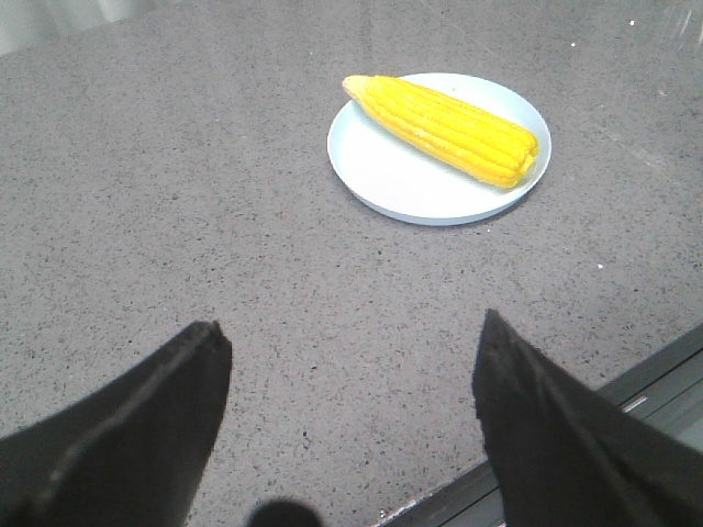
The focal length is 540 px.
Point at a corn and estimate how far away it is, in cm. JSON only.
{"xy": [445, 125], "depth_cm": 42.4}
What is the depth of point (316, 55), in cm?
57.6
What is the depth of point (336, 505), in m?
0.292
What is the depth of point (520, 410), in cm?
9.4
